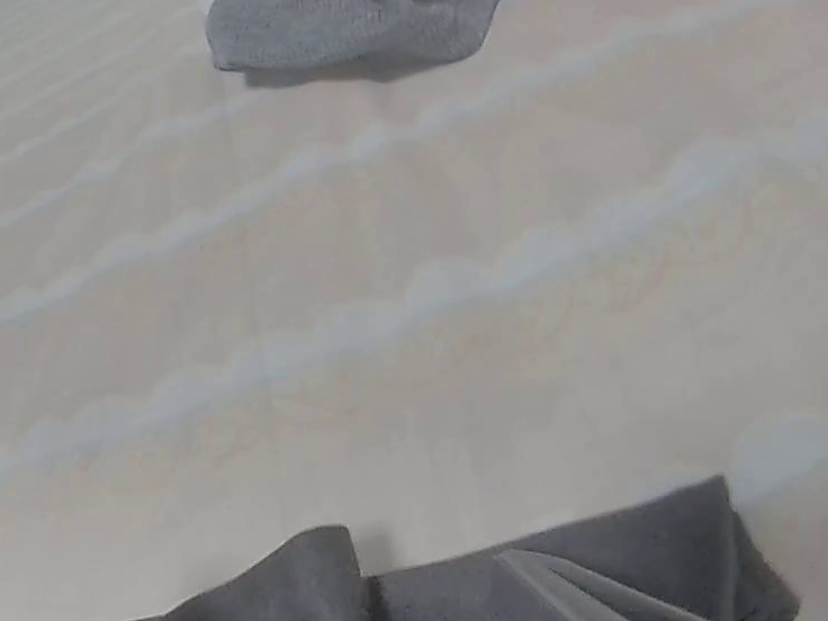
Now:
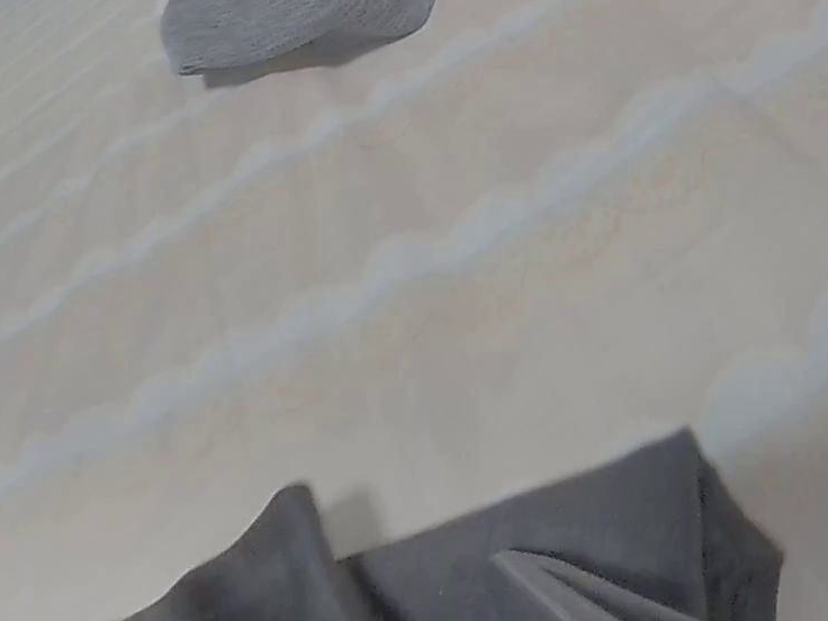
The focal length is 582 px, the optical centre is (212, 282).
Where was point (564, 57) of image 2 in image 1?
[616, 103]
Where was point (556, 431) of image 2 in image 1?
[590, 469]
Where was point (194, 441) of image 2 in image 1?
[217, 443]
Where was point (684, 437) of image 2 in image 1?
[717, 484]
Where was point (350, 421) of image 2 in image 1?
[384, 439]
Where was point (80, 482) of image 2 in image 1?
[91, 472]
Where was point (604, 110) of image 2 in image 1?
[654, 161]
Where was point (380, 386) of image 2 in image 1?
[417, 407]
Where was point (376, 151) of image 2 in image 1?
[423, 172]
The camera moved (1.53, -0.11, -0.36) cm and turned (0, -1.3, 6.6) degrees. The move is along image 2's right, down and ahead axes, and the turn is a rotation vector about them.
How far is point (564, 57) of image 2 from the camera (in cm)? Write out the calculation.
Same point in image 1: (616, 103)
Lens distortion: too large to triangulate
Depth by eye ~ 16.8 cm
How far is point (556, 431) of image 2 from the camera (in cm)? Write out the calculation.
Same point in image 1: (590, 469)
Lens distortion: too large to triangulate
Depth by eye ~ 11.1 cm
